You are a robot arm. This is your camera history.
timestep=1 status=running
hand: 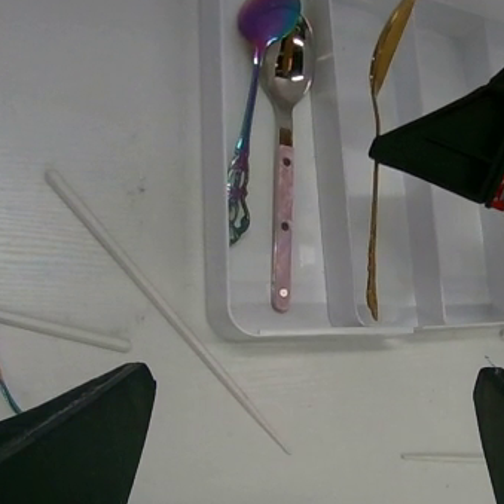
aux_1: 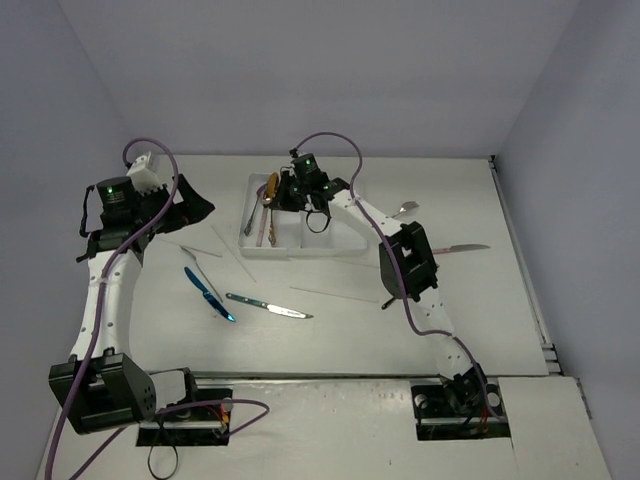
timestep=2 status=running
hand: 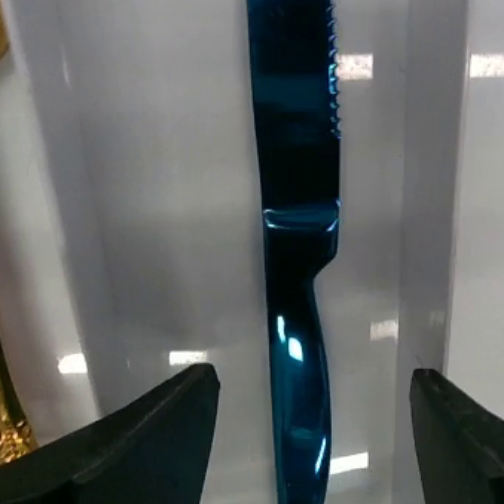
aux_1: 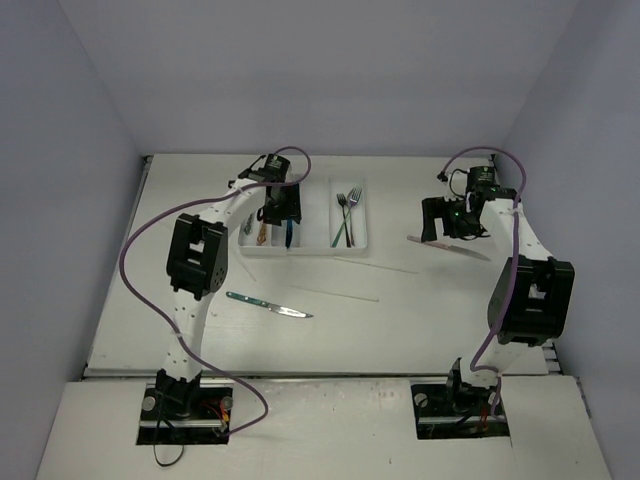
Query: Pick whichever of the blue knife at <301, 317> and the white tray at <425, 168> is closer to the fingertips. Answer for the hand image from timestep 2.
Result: The blue knife
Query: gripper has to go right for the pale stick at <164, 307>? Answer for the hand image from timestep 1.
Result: No
